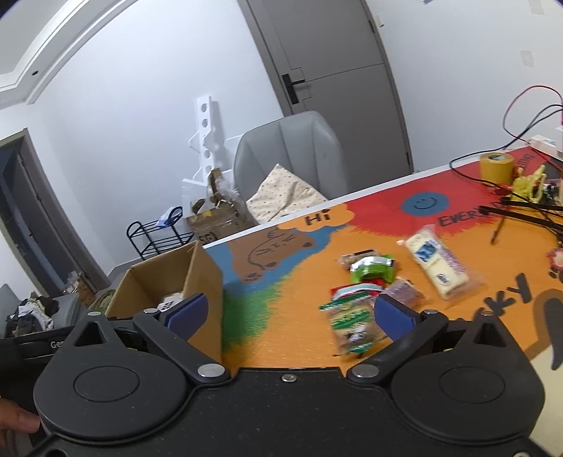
Need depth of point (x=399, y=60) from the camera. Tell me briefly.
Answer:
About 137.8 cm from the camera.
Which is closer: point (x=247, y=244), point (x=321, y=298)? Tell me briefly.
Answer:
Point (x=321, y=298) is closer.
Looking at this photo, what's the depth of point (x=314, y=142)? Tell me briefly.
Answer:
104.3 cm or so.
Range to point (x=282, y=7)? Tell me briefly.
Answer:
That's 137.9 cm.
Is point (x=424, y=136) more distant from the camera than 400 cm?
Answer:
No.
